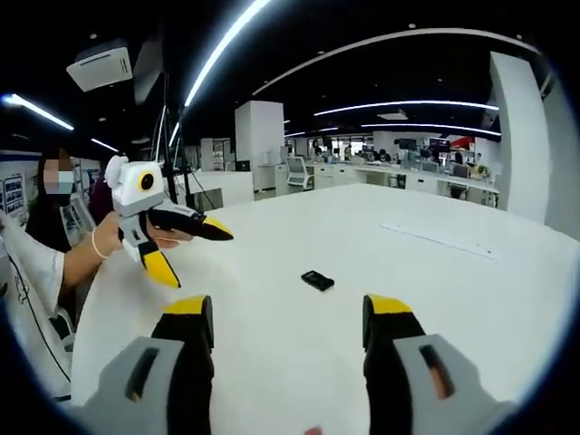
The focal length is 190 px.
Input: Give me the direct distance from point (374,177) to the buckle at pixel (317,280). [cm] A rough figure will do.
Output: 314 cm
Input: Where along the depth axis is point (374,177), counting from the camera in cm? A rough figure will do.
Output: 295 cm
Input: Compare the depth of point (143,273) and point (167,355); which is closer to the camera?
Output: Point (167,355)
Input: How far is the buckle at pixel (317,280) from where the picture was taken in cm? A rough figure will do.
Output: 23 cm
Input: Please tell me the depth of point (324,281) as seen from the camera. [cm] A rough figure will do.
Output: 23 cm
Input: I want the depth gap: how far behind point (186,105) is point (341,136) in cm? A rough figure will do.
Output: 106 cm
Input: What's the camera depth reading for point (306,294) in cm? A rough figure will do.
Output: 21 cm
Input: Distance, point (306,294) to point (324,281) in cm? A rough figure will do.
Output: 3 cm
